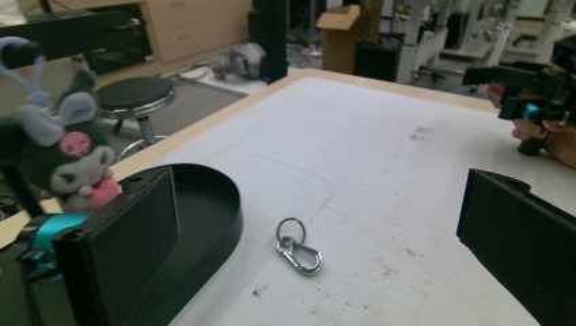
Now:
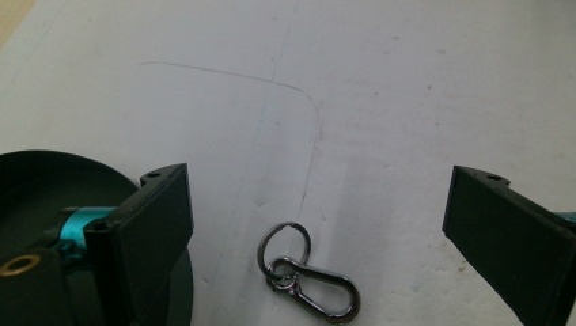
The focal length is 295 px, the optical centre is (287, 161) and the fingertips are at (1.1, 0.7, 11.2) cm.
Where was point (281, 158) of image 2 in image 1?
[305, 203]
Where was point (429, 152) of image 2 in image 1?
[386, 220]
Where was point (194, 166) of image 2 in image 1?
[260, 196]
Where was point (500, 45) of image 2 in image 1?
[445, 185]
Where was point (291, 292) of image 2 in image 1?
[286, 253]
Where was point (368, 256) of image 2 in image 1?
[335, 253]
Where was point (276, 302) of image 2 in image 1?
[277, 258]
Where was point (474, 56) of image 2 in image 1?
[428, 187]
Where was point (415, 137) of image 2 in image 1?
[380, 212]
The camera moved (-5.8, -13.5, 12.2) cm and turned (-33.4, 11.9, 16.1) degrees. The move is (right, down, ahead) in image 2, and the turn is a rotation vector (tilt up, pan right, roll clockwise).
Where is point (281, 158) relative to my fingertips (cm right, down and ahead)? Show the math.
Match in image 1: (305, 203)
Lens distortion: small
Corrected for the turn = (305, 203) rotated by (33.4, -11.9, -16.1) degrees = (227, 25)
Shift in y = 25 − 158 = -133 px
Pixels from centre = 25 − 161 = -136 px
Depth = (focal length × move down − pixels from centre × move ahead) ÷ shift = (295 × (-13.5) − (-136) × 12.2) ÷ (-133) = (-3982.5 − (-1659.2)) ÷ (-133) = -2323.3 ÷ (-133) = 17.5 cm
Right of the camera = (x − centre x) × depth ÷ focal length = (281 − 287) × 17.5 ÷ 295 = -0.4 cm
Down from the camera = (y − centre y) × depth ÷ focal length = (158 − 161) × 17.5 ÷ 295 = -0.2 cm
Offset = (right, down, depth) − fingertips = (-0.4, -0.2, 17.5) − (1.1, 0.7, 11.2) = (-1.5, -0.9, 6.3) cm
Is that point where the fingertips would close? no
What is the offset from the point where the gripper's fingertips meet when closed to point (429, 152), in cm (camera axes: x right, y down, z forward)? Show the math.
Match in image 1: (386, 220)
Lens distortion: small
Corrected for the turn = (386, 220) rotated by (33.4, -11.9, -16.1) degrees = (313, 21)
Shift in y = 21 − 152 = -131 px
Pixels from centre = 21 − 161 = -140 px
Depth = (focal length × move down − pixels from centre × move ahead) ÷ shift = (295 × (-13.5) − (-140) × 12.2) ÷ (-131) = (-3982.5 − (-1708)) ÷ (-131) = -2274.5 ÷ (-131) = 17.4 cm
Right of the camera = (x − centre x) × depth ÷ focal length = (429 − 287) × 17.4 ÷ 295 = 8.4 cm
Down from the camera = (y − centre y) × depth ÷ focal length = (152 − 161) × 17.4 ÷ 295 = -0.5 cm
Offset = (right, down, depth) − fingertips = (8.4, -0.5, 17.4) − (1.1, 0.7, 11.2) = (7.3, -1.2, 6.2) cm
Is that point where the fingertips would close? no
